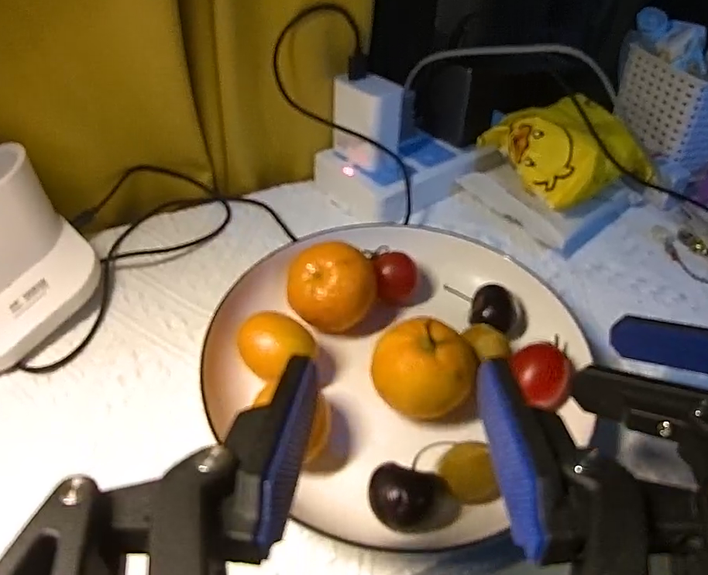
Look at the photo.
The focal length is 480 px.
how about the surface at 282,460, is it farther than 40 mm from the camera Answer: yes
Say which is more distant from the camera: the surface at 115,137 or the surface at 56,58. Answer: surface at 115,137
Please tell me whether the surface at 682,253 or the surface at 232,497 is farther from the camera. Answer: surface at 682,253
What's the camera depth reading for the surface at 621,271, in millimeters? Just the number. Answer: 293
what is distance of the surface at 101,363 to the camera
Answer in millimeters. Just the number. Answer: 223
